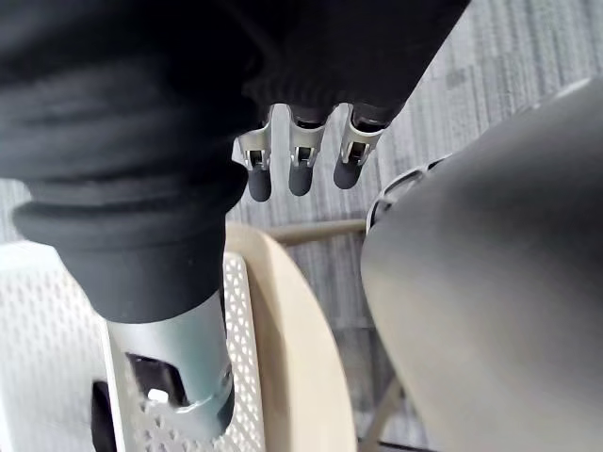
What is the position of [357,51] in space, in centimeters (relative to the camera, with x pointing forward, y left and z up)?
(6.7, -1.5, 4.3)

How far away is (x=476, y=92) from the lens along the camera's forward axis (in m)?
0.504

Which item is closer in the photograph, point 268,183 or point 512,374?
point 512,374

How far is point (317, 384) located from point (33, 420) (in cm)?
33.2

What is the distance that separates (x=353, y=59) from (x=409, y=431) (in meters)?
0.736

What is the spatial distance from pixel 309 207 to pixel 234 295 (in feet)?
1.466

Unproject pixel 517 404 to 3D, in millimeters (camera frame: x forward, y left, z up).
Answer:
(113, -91, -67)

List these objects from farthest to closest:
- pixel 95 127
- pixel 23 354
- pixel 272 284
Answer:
pixel 23 354 → pixel 272 284 → pixel 95 127

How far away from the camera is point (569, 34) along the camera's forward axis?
435mm

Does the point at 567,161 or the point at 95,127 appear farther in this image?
the point at 567,161

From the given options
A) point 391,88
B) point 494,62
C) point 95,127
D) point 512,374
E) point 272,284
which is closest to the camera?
point 95,127

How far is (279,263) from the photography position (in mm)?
249

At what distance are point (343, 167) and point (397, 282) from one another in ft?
0.270

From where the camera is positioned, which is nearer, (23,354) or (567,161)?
(567,161)

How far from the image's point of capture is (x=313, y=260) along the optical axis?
2.247ft

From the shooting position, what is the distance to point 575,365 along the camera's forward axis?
0.098 meters

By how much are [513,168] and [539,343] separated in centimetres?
8.0

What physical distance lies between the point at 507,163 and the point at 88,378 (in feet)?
1.527

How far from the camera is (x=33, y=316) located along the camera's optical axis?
315 millimetres

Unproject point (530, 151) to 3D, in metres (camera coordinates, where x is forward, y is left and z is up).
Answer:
(0.134, -0.113, 0.040)

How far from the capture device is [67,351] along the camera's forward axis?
1.113 feet

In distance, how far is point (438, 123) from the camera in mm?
536

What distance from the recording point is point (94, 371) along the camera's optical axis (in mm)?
356
